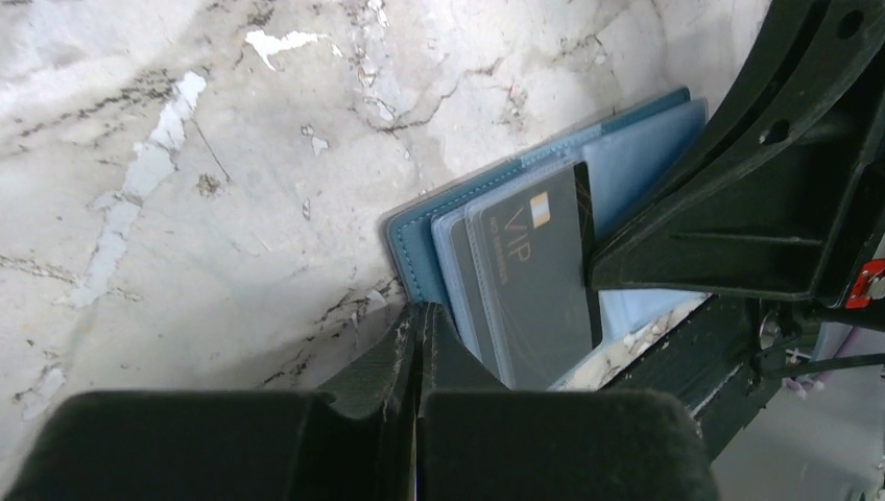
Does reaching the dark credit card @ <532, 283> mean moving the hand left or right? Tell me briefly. Right!
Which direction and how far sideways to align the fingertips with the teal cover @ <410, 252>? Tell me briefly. Just about 0.004 m left.
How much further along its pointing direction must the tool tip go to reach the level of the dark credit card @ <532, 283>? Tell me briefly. Around 0.018 m to go.
